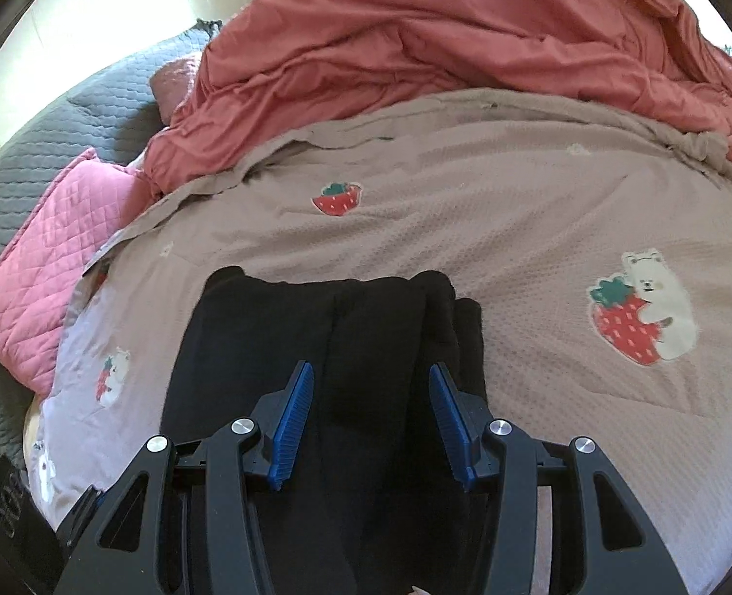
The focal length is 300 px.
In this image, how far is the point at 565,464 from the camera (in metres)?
0.061

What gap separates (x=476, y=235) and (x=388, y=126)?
9.05 inches

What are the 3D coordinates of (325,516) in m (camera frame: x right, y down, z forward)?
(-0.017, 0.092, 0.101)

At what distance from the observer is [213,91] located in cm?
43.7

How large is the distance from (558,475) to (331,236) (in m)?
0.260

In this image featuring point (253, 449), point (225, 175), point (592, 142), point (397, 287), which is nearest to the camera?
point (253, 449)

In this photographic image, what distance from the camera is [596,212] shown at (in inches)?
7.62

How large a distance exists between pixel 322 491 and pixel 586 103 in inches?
17.80

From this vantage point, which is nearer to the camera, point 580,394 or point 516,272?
point 580,394

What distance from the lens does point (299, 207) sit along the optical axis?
31.7 cm

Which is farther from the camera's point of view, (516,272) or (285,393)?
(516,272)

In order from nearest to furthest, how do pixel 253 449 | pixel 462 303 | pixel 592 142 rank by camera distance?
1. pixel 253 449
2. pixel 462 303
3. pixel 592 142

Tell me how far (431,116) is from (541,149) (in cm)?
14.8

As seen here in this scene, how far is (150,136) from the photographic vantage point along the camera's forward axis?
0.799 meters

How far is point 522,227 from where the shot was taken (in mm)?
213

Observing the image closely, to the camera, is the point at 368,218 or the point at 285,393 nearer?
the point at 285,393

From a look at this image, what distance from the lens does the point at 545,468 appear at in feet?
0.200

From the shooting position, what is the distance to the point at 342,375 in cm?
13.3

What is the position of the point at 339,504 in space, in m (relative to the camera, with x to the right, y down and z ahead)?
(-0.011, 0.087, 0.104)

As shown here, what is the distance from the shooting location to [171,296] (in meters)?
0.326

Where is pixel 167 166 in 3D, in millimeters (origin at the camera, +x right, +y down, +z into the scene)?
(-426, -278, 490)

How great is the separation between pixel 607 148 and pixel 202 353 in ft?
1.470

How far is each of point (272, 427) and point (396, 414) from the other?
0.060 meters
